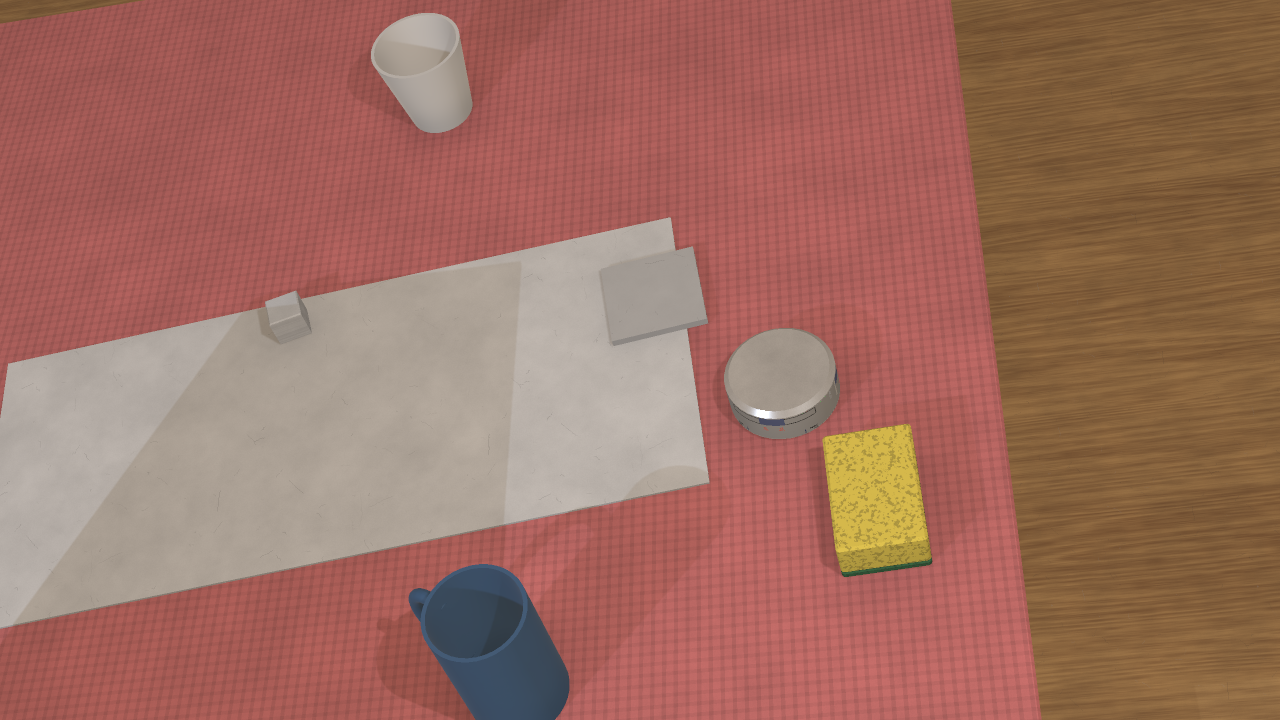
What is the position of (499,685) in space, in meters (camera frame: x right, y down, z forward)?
(-0.094, 0.217, 1.240)

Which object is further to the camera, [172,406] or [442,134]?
[442,134]

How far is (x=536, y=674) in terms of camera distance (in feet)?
4.125

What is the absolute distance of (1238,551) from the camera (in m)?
1.931

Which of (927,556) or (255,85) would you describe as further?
(255,85)

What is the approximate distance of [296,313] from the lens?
5.080 ft

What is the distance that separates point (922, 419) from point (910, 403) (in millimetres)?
18

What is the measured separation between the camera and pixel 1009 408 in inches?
82.55

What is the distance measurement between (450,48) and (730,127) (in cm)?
27.0

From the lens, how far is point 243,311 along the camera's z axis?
5.265ft

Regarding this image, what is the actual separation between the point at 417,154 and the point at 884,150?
1.386 ft

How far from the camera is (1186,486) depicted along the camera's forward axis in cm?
198.9

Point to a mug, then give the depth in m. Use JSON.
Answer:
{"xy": [480, 627], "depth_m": 1.309}

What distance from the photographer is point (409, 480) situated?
145.4cm

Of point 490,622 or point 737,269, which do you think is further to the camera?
point 737,269

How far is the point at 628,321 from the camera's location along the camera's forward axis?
1494 millimetres

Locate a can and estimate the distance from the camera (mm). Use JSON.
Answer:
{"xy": [782, 383], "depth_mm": 1392}

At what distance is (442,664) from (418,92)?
1.952ft

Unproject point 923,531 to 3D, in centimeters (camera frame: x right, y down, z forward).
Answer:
(19.6, 11.9, 128.7)
